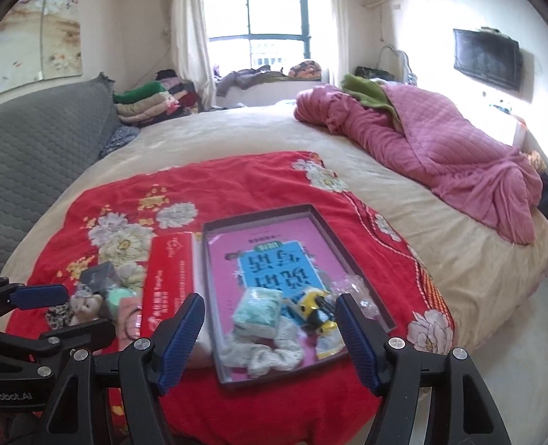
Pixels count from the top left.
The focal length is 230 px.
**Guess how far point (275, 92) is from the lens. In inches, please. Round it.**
105 inches

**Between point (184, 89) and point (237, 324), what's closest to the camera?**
Point (237, 324)

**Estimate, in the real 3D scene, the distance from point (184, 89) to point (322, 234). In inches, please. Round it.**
100 inches

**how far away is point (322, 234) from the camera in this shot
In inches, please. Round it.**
17 inches

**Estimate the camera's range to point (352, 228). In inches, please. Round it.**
18 inches

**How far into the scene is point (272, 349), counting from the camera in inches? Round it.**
10 inches

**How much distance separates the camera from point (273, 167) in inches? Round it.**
27 inches

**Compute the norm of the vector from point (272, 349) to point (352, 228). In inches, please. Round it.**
12 inches

